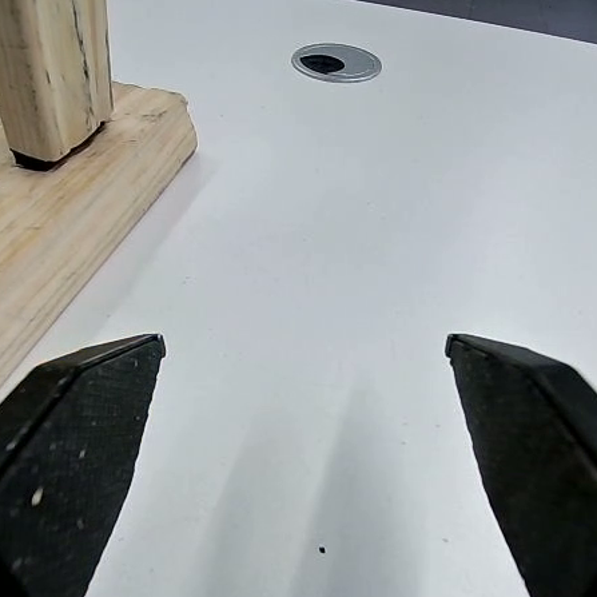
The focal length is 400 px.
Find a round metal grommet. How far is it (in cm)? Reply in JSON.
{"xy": [323, 62], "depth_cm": 27.3}
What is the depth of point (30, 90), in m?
0.136
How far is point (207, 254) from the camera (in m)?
0.164
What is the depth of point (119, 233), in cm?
16.4
